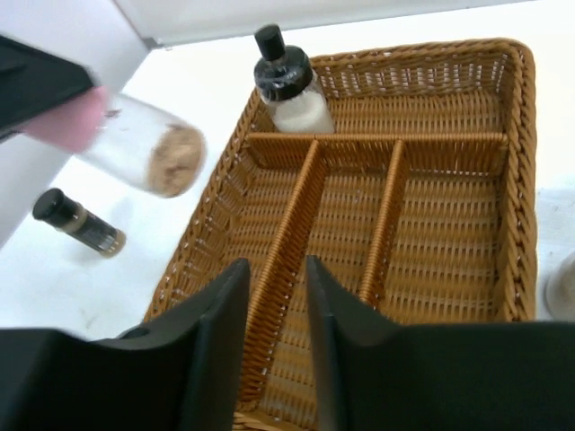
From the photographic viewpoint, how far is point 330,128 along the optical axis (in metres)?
0.404

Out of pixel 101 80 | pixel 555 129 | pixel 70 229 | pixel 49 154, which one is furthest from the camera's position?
pixel 101 80

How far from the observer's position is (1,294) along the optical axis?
507 millimetres

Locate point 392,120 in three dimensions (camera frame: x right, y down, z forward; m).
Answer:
(0.117, -0.111, 0.401)

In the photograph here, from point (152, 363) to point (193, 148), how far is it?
224mm

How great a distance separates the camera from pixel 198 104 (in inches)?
22.80

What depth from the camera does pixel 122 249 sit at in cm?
46.5

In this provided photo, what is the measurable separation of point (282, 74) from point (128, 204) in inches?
12.10

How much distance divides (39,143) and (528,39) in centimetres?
79.3

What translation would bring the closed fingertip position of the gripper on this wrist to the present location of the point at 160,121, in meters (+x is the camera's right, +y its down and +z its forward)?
(-0.081, -0.084, 0.086)

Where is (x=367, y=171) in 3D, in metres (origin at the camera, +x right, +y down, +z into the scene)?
(0.082, -0.050, 0.372)

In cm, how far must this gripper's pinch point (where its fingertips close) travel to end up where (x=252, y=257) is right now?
23.1

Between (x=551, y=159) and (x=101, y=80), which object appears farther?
(x=101, y=80)

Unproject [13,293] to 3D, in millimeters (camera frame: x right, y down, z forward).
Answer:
(-394, 107, 498)

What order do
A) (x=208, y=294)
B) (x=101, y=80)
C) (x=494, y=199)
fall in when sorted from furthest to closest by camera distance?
(x=101, y=80)
(x=494, y=199)
(x=208, y=294)

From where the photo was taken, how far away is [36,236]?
55.0 cm

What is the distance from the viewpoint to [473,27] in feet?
1.471

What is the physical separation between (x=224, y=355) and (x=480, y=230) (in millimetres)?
284

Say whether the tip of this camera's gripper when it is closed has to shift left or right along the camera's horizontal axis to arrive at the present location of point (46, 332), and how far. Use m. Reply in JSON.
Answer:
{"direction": "left", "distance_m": 0.019}

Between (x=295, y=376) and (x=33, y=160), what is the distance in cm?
64.7

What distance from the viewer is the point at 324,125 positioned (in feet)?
1.289

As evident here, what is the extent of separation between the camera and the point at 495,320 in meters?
0.257

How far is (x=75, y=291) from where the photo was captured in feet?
1.495

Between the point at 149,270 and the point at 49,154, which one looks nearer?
the point at 149,270

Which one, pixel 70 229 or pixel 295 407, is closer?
pixel 295 407

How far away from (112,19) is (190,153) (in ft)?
2.274

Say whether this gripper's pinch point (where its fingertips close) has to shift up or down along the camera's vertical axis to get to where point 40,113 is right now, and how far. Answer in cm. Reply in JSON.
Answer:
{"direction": "up", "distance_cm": 7.5}
